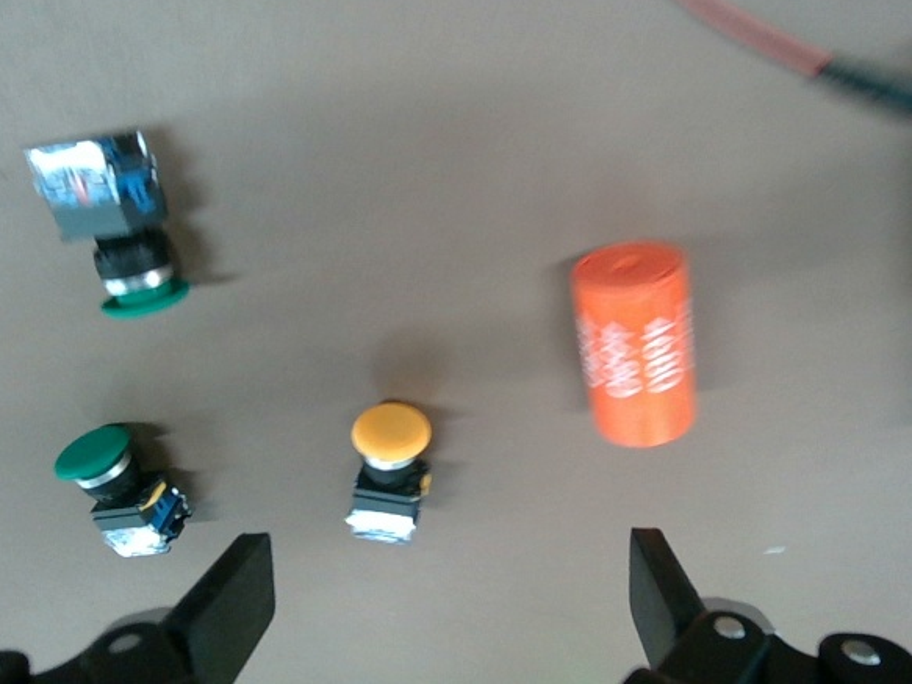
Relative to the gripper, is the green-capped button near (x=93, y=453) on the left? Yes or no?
yes
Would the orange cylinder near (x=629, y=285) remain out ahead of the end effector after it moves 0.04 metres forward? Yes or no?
yes
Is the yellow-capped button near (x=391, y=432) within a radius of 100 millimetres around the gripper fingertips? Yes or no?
no
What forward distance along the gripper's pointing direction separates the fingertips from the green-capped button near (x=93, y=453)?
0.168 metres
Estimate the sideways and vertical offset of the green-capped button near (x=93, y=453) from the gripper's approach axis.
left: 0.212 metres / down: 0.029 metres
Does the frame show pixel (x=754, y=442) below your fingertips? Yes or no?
no
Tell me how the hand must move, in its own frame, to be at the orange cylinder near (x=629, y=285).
right: 0.064 metres / up: 0.067 metres / forward: 0.080 metres
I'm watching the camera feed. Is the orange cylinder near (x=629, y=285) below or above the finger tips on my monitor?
above
